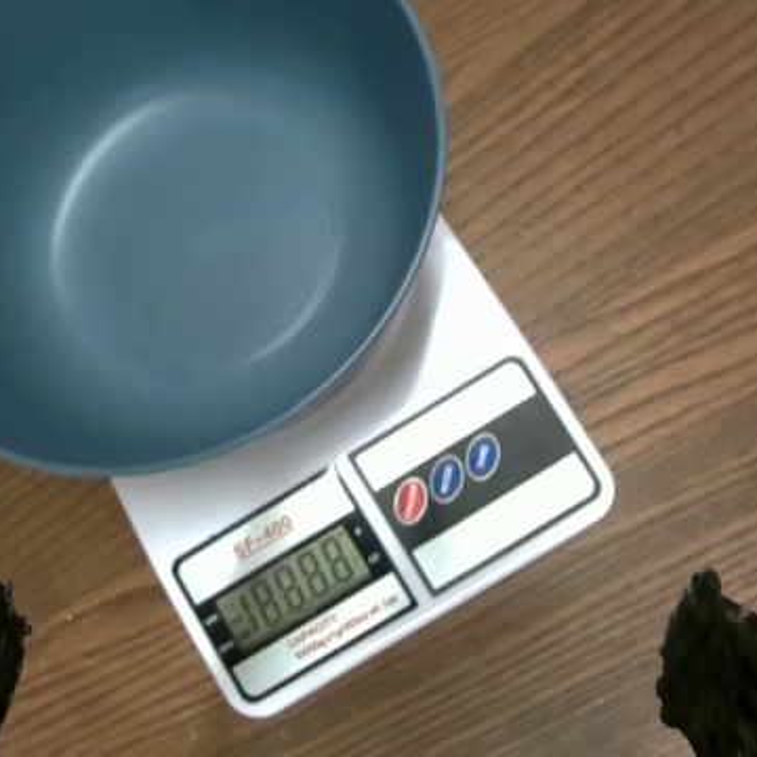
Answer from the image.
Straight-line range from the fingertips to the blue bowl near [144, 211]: 19 centimetres.
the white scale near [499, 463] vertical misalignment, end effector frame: Down by 6 centimetres.
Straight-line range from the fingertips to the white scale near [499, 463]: 15 centimetres.
